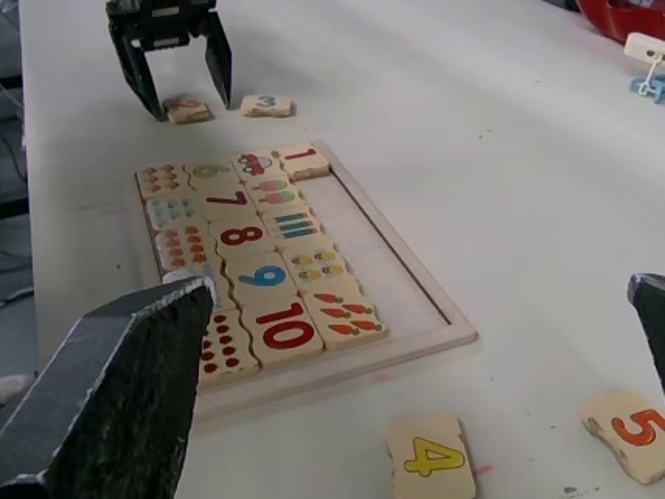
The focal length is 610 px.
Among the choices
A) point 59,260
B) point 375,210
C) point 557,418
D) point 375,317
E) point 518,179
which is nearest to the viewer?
point 557,418

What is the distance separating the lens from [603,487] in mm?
199

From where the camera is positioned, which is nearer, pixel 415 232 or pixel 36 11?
pixel 415 232

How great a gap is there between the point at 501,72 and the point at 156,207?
13.12 inches

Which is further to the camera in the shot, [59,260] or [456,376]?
[59,260]

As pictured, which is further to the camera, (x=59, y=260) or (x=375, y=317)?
(x=59, y=260)

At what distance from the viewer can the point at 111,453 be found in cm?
6.6

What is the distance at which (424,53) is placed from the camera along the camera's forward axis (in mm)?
559

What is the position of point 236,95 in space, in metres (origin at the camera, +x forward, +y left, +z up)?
(0.479, 0.075, 0.120)

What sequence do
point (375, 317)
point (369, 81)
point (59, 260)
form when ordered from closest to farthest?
point (375, 317) < point (59, 260) < point (369, 81)

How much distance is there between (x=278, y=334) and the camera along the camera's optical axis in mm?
256

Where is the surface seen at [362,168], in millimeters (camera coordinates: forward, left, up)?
(378, -19, 50)

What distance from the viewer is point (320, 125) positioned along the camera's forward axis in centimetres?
43.3

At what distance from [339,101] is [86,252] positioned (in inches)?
9.17

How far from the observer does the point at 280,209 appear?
33.6 centimetres

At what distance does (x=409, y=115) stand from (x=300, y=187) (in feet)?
0.421

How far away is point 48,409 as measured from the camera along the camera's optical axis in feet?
0.204

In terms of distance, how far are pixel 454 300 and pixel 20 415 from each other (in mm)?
233

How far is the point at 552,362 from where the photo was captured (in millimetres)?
246

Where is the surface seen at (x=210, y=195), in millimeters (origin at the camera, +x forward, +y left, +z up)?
(349, 69, 31)

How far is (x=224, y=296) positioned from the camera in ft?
0.906

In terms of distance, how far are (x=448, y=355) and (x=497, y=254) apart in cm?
8.0

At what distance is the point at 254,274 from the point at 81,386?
0.225m
